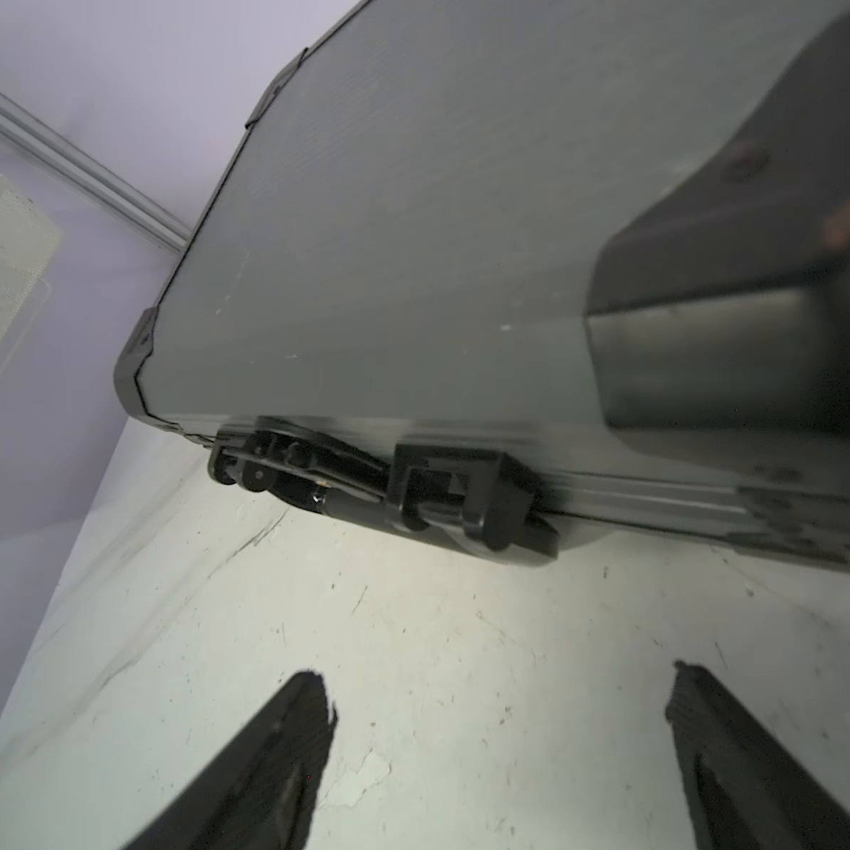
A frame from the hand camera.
Query: Relative to my fingertips, how far to the side is the latch at (455,485)?
Result: Something like 0.4 inches to the left.
